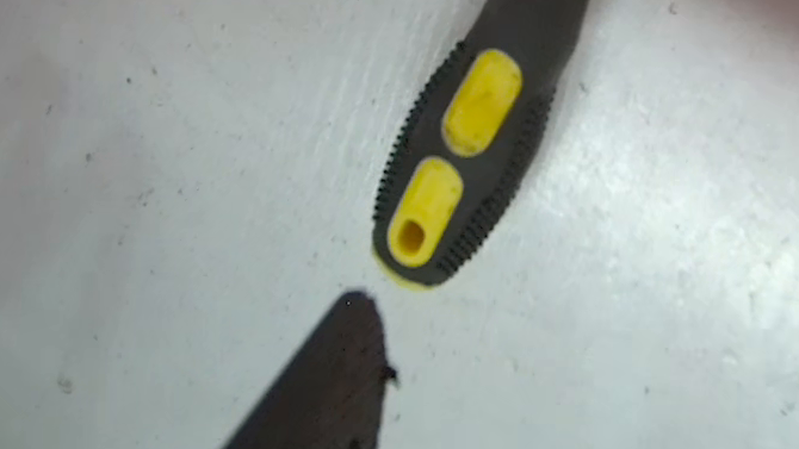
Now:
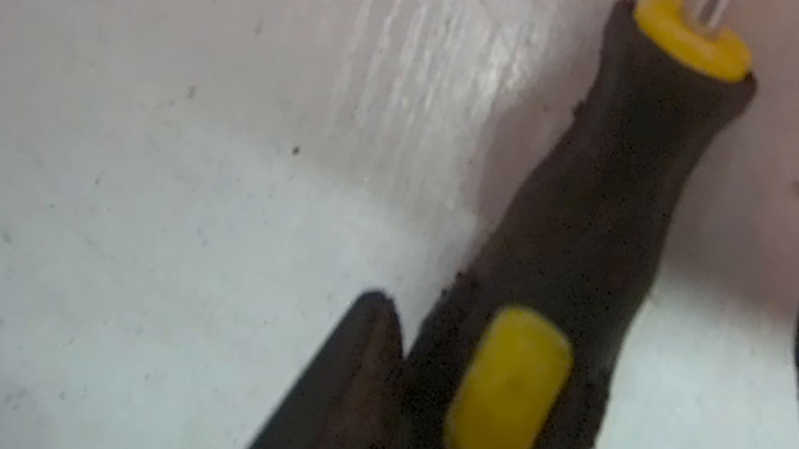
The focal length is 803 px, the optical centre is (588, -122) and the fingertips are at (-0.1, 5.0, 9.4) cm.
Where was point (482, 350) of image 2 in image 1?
[467, 76]
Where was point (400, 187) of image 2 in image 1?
[425, 18]
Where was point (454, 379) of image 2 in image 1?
[449, 95]
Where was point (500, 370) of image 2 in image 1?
[478, 86]
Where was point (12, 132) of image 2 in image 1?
out of view
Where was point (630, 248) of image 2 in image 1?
[562, 15]
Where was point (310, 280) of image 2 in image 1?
[361, 90]
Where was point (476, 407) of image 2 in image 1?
[462, 109]
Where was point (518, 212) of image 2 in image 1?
out of view
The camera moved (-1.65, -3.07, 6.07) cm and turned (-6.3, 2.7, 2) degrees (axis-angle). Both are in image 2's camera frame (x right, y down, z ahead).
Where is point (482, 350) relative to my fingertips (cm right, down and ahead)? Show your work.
In image 1: (467, 76)
Lens distortion: small
With the camera's turn undone = (467, 76) rotated by (6.3, -2.7, -2) degrees = (436, -10)
Parallax in y = -10 - 350 = -360 px
Pixels from centre = -10 - (-122) = 112 px
Depth = (focal length * move down - pixels from centre * move ahead) / parallax = (803 * (-3.07) - 112 * 6.07) / (-360) = (-2465.21 - 679.84) / (-360) = -3145.05 / (-360) = 8.7 cm
Right of the camera ≈ -1.1 cm
Down from the camera ≈ 4.8 cm
From the fingertips = (right, down, depth) - fingertips = (-1.1, 4.8, 8.7) - (-0.1, 5.0, 9.4) = (-1.0, -0.2, -0.7) cm
Would the fingertips close on that exact spot? yes
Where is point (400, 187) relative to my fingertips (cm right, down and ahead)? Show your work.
In image 1: (425, 18)
Lens distortion: small
With the camera's turn undone = (425, 18) rotated by (6.3, -2.7, -2) degrees = (391, -64)
Parallax in y = -64 - 187 = -251 px
Pixels from centre = -64 - (-122) = 58 px
Depth = (focal length * move down - pixels from centre * move ahead) / parallax = (803 * (-3.07) - 58 * 6.07) / (-251) = (-2465.21 - 352.06) / (-251) = -2817.27 / (-251) = 11.2 cm
Right of the camera ≈ -2.6 cm
Down from the camera ≈ 4.0 cm
From the fingertips = (right, down, depth) - fingertips = (-2.6, 4.0, 11.2) - (-0.1, 5.0, 9.4) = (-2.5, -1.0, 1.8) cm
Would the fingertips close on that exact spot? no
